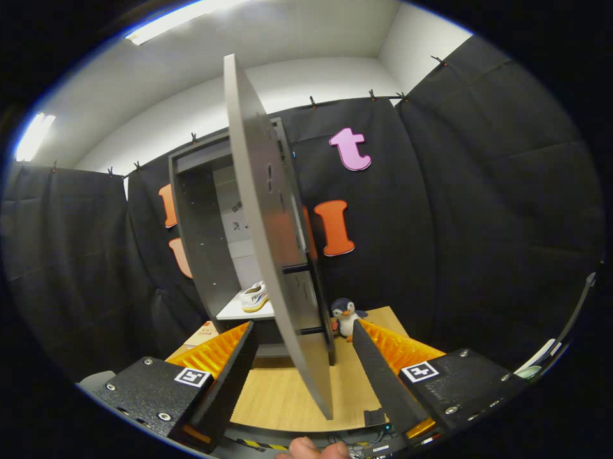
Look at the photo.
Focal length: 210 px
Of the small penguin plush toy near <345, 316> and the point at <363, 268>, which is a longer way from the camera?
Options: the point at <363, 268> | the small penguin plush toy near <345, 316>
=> the point at <363, 268>
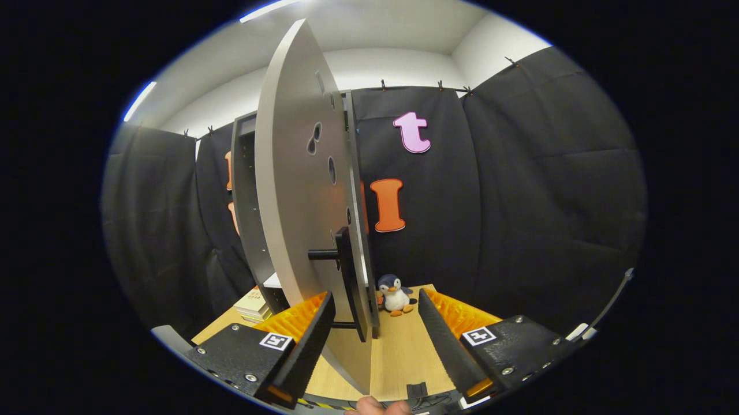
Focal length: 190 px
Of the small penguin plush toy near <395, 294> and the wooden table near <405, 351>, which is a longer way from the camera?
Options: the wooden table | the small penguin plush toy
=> the small penguin plush toy
